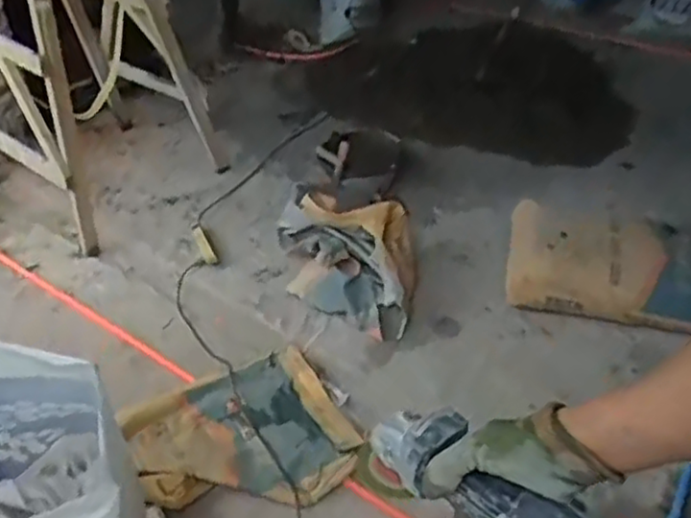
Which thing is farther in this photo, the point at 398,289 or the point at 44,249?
the point at 44,249

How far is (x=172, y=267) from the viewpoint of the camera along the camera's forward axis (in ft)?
6.878

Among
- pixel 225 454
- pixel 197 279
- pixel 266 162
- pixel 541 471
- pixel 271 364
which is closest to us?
pixel 541 471

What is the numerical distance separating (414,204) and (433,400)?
2.531ft

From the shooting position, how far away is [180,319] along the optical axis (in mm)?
1973

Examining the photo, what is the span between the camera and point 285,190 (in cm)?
234.8

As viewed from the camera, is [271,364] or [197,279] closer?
[271,364]

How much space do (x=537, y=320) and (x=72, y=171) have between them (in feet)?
4.516

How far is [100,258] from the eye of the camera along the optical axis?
218.1cm

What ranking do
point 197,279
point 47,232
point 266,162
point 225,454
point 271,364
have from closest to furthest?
point 225,454 → point 271,364 → point 197,279 → point 47,232 → point 266,162

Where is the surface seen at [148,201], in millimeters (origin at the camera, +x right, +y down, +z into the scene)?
(-667, -193, 2347)

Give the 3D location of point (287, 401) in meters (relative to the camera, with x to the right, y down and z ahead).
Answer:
(-0.145, 0.356, 1.733)

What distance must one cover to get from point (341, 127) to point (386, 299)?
2.611 ft

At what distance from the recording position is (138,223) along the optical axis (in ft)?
7.725

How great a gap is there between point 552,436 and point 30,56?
5.684 feet

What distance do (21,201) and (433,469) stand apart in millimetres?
2125

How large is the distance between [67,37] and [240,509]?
1.681 m

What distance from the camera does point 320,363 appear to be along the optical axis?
182.3 centimetres

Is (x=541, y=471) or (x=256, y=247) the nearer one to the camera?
(x=541, y=471)

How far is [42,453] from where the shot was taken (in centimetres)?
125.9

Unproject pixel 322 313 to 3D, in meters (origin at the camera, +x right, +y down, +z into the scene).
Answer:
(-0.062, 0.149, 1.911)

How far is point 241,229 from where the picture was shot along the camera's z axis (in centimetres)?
226.9

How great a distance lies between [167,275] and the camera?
209.1 centimetres
